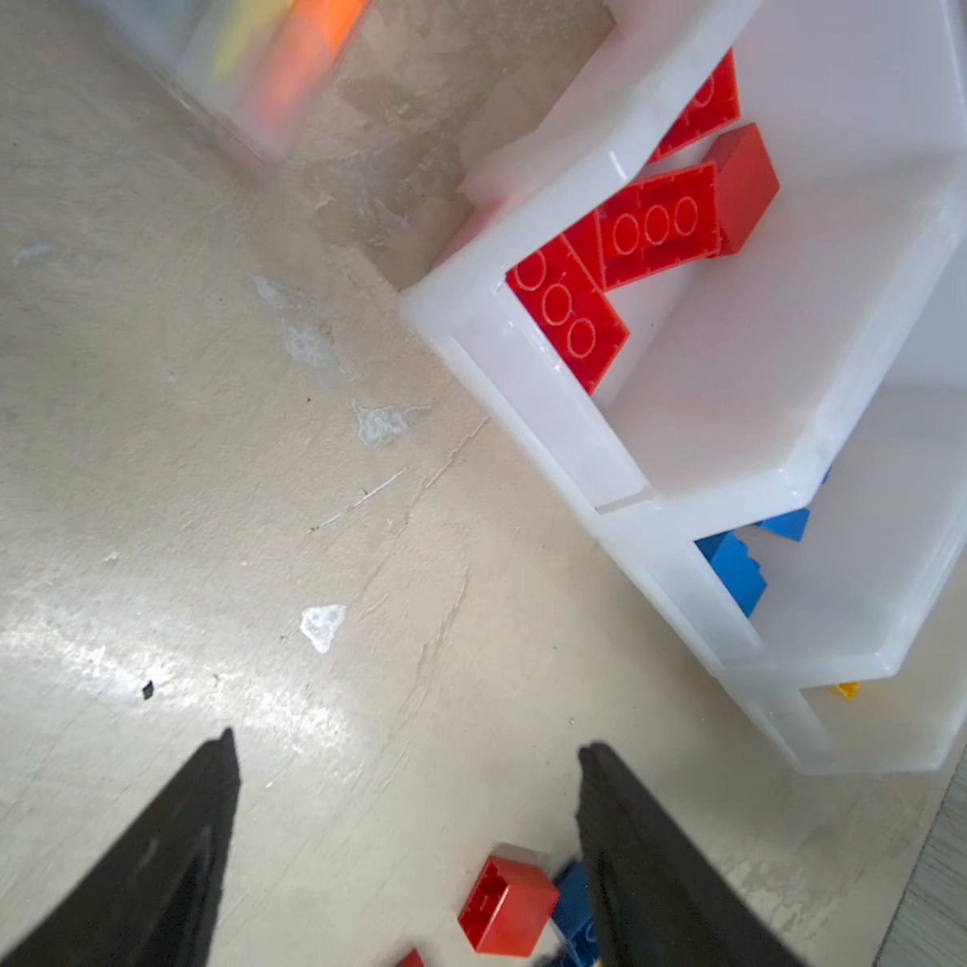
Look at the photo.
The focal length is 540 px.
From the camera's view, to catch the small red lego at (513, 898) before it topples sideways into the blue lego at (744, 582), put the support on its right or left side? right
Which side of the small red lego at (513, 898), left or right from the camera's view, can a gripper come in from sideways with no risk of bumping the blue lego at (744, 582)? left
